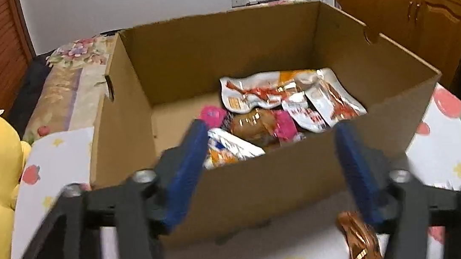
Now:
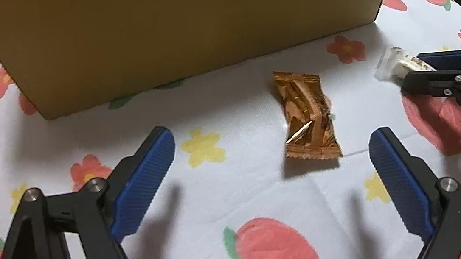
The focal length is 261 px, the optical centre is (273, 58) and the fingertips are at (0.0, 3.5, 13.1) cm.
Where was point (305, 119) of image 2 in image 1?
[362, 245]
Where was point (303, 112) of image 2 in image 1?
[360, 240]
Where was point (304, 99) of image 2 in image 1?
[361, 232]
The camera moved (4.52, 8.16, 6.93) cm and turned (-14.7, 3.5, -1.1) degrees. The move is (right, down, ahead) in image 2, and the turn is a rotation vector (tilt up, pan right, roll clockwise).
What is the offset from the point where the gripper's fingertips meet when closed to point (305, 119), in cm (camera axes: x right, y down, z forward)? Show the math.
In image 1: (362, 245)
Lens distortion: too large to triangulate
Depth ≈ 14.5 cm
Right of the camera = (x - centre x) · depth / focal length = (305 - 273) · 14.5 / 261 = 1.8 cm
Down from the camera = (y - centre y) · depth / focal length = (119 - 58) · 14.5 / 261 = 3.4 cm
From the fingertips = (right, down, depth) - fingertips = (1.8, 3.4, 14.5) - (0.0, 3.5, 13.1) = (1.8, -0.1, 1.4) cm
Between the fingers? maybe
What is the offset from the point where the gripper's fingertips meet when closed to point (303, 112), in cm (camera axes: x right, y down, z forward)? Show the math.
In image 1: (360, 240)
Lens distortion: too large to triangulate
Depth ≈ 14.8 cm
Right of the camera = (x - centre x) · depth / focal length = (303 - 273) · 14.8 / 261 = 1.7 cm
Down from the camera = (y - centre y) · depth / focal length = (112 - 58) · 14.8 / 261 = 3.1 cm
From the fingertips = (right, down, depth) - fingertips = (1.7, 3.1, 14.8) - (0.0, 3.5, 13.1) = (1.7, -0.4, 1.7) cm
Between the fingers? no
